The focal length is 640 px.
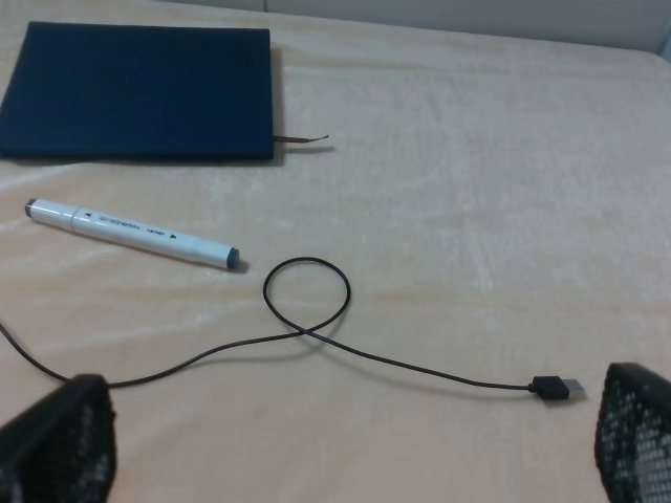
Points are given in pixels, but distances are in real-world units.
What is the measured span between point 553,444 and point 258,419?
0.173 metres

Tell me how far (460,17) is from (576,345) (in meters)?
0.378

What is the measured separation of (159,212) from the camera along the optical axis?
0.467 m

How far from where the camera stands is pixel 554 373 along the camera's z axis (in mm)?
408

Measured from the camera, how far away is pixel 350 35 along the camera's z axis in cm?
63.8

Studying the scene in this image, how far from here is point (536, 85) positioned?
607 millimetres

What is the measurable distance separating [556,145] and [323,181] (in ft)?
0.687

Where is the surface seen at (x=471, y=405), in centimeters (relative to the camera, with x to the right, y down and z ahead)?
(8.1, 9.3, 39.0)

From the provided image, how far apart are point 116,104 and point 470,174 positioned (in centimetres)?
29.4

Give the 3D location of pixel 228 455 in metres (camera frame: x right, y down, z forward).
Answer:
(-0.061, 0.113, 0.357)

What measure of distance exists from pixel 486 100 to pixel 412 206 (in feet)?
0.528

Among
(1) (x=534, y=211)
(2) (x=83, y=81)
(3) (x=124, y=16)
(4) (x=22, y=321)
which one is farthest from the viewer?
(3) (x=124, y=16)

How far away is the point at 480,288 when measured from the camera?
44.7 centimetres

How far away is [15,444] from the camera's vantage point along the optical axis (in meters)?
0.086

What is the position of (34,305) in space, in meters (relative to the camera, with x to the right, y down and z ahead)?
(-0.192, 0.034, 0.408)

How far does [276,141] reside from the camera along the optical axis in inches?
20.77

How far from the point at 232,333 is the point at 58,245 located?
140 millimetres

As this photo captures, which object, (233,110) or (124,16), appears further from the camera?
(124,16)

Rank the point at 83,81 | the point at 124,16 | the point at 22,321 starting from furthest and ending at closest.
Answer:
the point at 124,16 > the point at 83,81 > the point at 22,321

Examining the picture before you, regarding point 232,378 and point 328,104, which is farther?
point 328,104

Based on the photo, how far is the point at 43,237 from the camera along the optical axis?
444 millimetres

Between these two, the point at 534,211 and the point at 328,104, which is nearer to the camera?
the point at 534,211

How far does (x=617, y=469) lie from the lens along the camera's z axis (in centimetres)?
10.8
